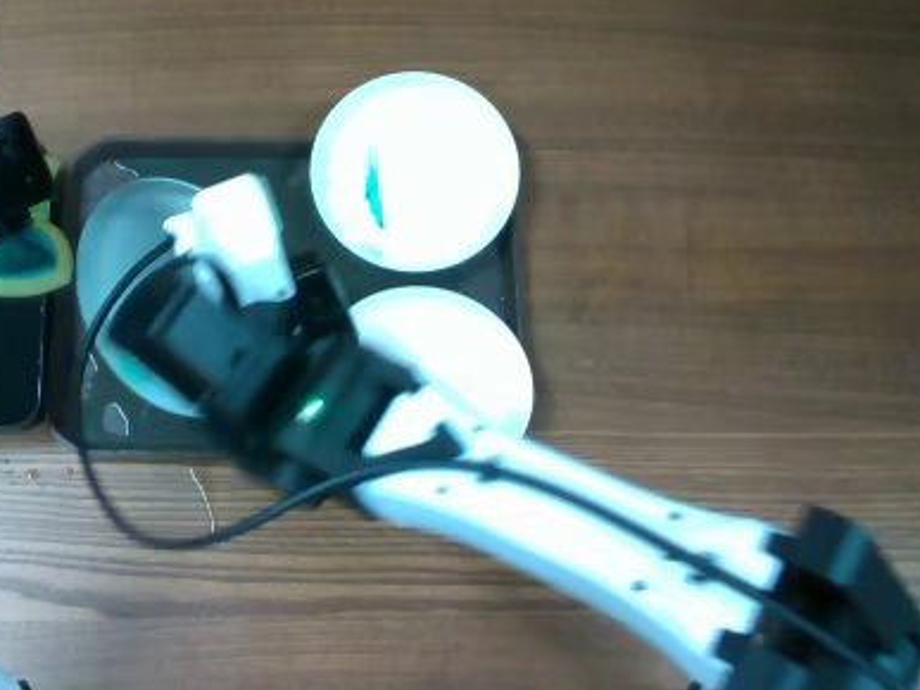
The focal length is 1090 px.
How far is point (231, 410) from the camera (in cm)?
55.9
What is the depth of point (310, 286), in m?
0.667
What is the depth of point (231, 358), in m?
0.558
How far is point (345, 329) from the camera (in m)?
0.684
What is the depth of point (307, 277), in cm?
66.3
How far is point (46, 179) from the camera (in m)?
0.730
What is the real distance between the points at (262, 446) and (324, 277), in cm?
15.8
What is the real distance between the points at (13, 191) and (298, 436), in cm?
32.0
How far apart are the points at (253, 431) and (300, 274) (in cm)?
13.6
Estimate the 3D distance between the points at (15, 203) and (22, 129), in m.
0.052
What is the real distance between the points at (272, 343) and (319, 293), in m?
0.109
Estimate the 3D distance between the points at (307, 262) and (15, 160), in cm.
22.0
